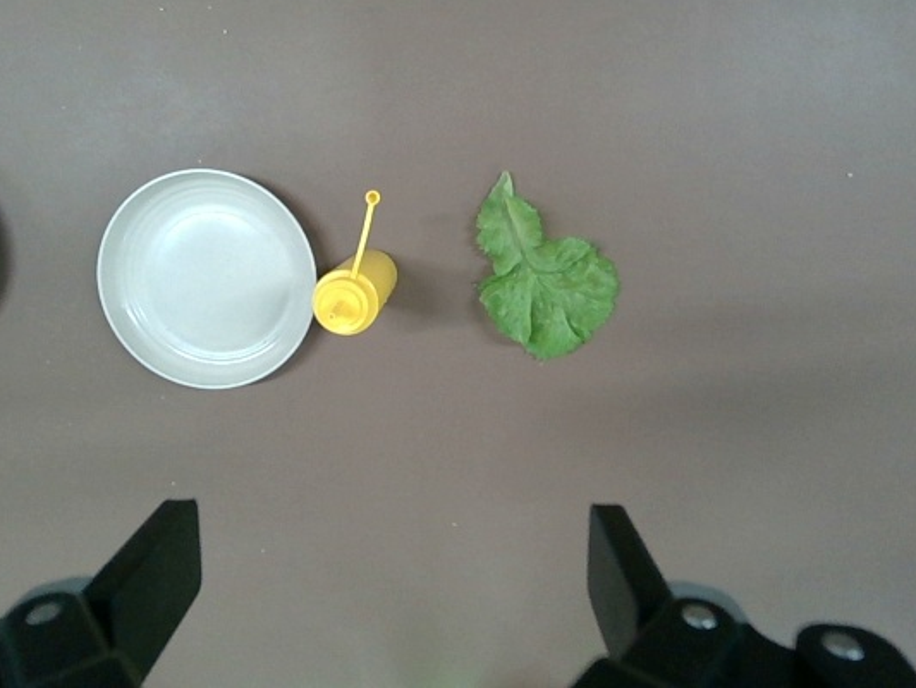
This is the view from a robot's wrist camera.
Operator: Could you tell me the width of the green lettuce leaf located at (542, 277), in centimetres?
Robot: 9.7 cm
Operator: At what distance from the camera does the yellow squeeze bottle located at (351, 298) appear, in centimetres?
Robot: 45.9 cm
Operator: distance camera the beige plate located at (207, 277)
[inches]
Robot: 24.0 in
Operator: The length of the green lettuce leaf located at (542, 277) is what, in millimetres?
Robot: 144 mm
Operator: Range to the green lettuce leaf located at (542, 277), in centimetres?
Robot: 60.0 cm
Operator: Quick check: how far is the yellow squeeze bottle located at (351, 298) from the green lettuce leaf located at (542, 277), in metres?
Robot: 0.208 m
